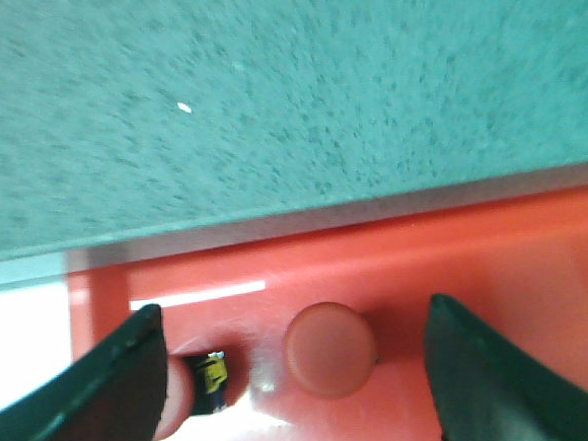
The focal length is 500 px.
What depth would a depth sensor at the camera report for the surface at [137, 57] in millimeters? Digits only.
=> 224
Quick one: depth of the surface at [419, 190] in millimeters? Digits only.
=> 203
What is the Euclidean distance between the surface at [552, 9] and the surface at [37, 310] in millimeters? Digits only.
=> 311
